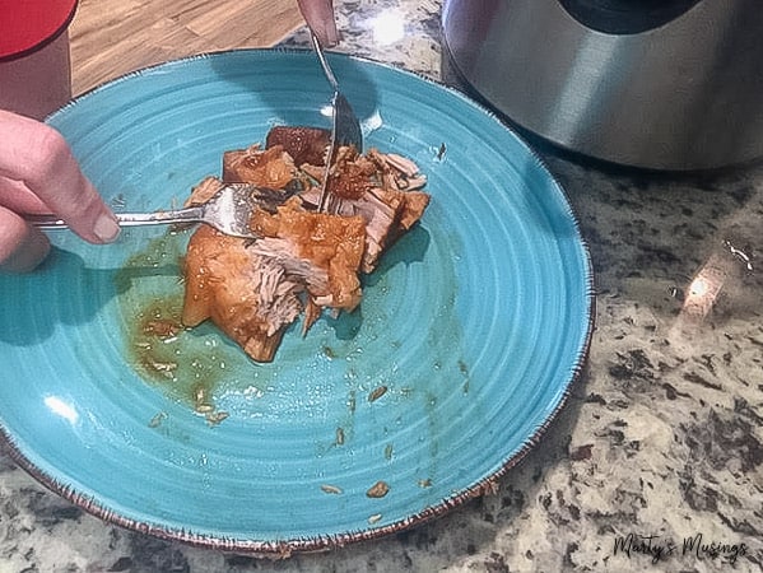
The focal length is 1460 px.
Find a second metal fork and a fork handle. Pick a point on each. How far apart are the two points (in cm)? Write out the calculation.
Second metal fork: pixel (339, 122), depth ≈ 72.6 cm
Fork handle: pixel (126, 218), depth ≈ 67.5 cm
Difference across the image ≈ 10.9 cm
Depth difference = 72.6 − 67.5 = 5.1 cm
Total distance = √(difference across the image² + depth difference²) = √(10.9² + 5.1²) = 12.0 cm
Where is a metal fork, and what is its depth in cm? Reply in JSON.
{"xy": [210, 212], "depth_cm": 68.5}
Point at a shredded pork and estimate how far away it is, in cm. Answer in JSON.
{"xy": [297, 237], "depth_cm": 67.6}
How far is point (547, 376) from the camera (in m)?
0.633
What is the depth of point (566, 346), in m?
0.641
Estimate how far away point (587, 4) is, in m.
0.678
